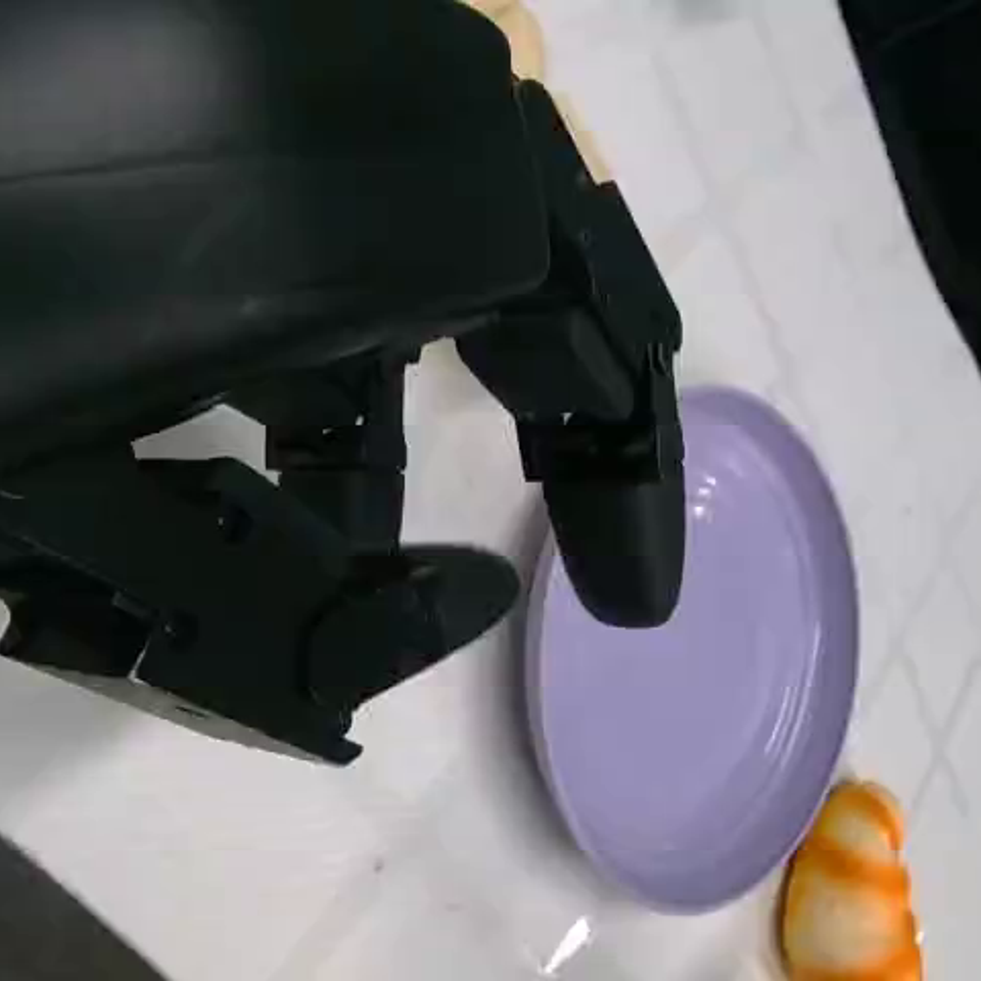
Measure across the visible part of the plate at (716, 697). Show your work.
True size ≈ 19.8 cm
Opposite edges: (690, 387), (690, 910)
Apparent size = 910 − 387 = 523 px
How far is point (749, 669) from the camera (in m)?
0.359
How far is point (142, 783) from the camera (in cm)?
19.7
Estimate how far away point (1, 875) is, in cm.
75.9
